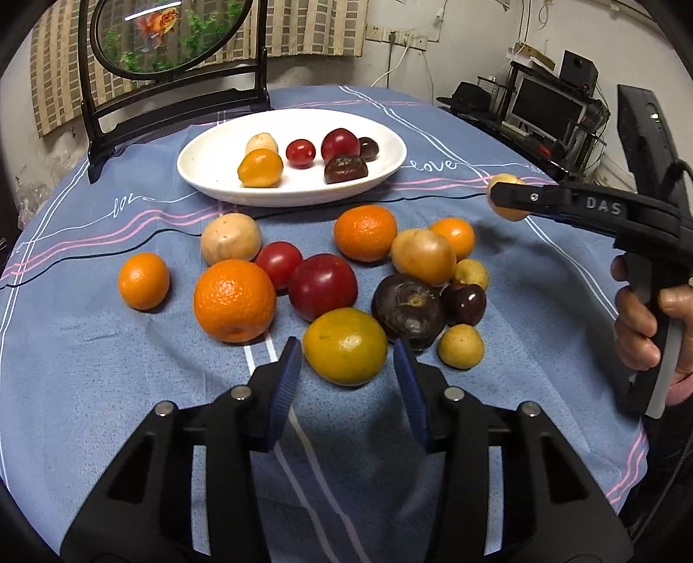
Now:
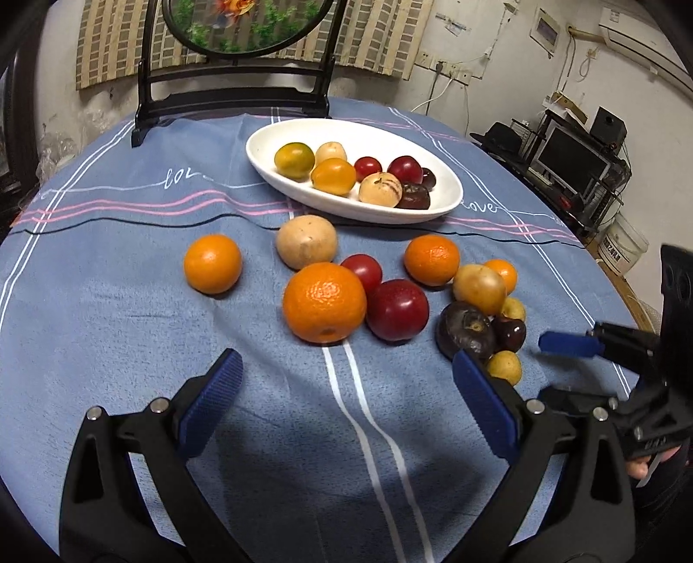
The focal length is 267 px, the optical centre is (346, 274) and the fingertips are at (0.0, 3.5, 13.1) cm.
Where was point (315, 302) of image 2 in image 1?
[210, 302]
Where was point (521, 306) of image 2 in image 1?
[480, 268]
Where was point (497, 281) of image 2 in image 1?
[439, 244]
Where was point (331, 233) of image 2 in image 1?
[249, 227]
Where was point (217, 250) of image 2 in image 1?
[143, 268]
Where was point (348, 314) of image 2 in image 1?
[245, 310]
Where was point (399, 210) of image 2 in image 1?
[327, 186]
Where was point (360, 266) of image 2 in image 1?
[276, 255]
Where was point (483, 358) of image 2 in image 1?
[424, 338]
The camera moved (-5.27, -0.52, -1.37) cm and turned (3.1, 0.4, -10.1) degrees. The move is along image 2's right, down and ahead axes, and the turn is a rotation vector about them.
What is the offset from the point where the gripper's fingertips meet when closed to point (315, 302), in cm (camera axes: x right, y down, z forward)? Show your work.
Match in image 1: (210, 302)
Lens distortion: too large to triangulate
Depth by eye ~ 12.9 cm
Right of the camera = (x - centre x) * depth / focal length = (315 - 346) * 12.9 / 267 = -1.5 cm
Down from the camera = (y - centre y) * depth / focal length = (302 - 274) * 12.9 / 267 = 1.4 cm
From the fingertips = (right, down, depth) - fingertips = (-1.5, 1.4, 12.9) - (0.0, 3.5, 13.1) = (-1.5, -2.1, -0.2) cm
Between the fingers? no
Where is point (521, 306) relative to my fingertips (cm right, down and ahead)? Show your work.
Match in image 1: (480, 268)
Lens distortion: too large to triangulate
Depth by eye ~ 18.5 cm
Right of the camera ~ 14.5 cm
Down from the camera ~ 2.7 cm
From the fingertips = (right, down, depth) - fingertips = (14.5, 2.7, 18.5) - (0.0, 3.5, 13.1) = (14.5, -0.8, 5.4) cm
Between the fingers? no
